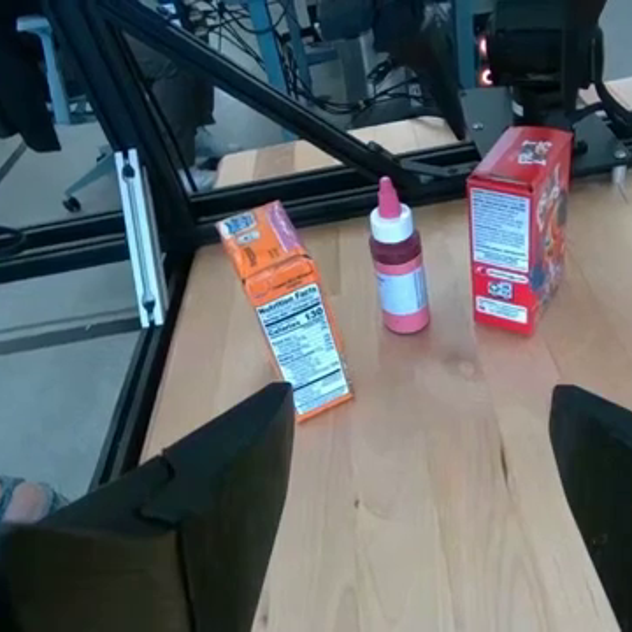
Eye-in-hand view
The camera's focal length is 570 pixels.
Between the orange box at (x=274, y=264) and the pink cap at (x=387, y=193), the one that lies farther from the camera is the pink cap.
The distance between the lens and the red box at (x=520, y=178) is 0.328m.
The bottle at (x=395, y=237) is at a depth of 0.369m.
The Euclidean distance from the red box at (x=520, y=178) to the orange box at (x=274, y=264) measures 0.149m.
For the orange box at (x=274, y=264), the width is 0.038m.
